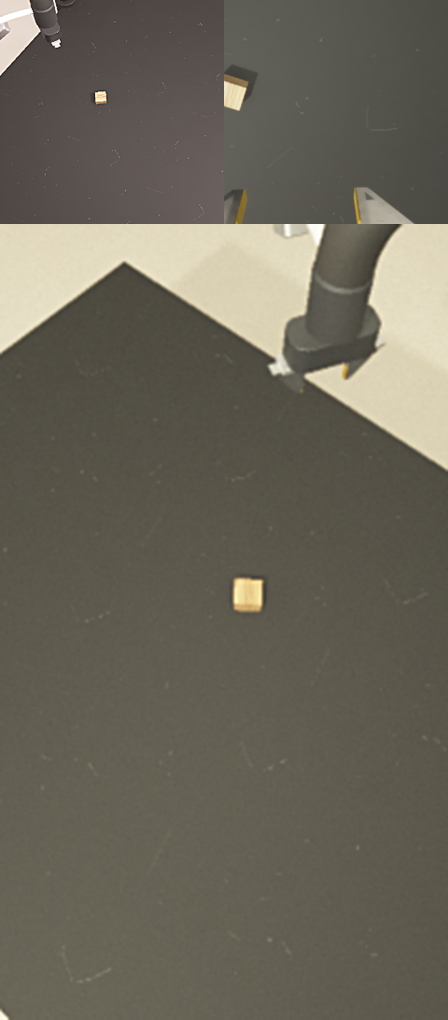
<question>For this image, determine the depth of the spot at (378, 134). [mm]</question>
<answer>Roughly 471 mm.</answer>
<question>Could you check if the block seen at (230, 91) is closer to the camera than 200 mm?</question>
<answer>no</answer>
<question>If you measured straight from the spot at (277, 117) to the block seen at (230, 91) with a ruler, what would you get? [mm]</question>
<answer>80 mm or so.</answer>
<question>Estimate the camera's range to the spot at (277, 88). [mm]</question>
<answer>That's 417 mm.</answer>
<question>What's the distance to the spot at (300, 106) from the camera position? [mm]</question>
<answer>I'd estimate 435 mm.</answer>
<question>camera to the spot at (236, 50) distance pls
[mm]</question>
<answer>383 mm.</answer>
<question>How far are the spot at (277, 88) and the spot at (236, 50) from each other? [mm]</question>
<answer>They're about 75 mm apart.</answer>
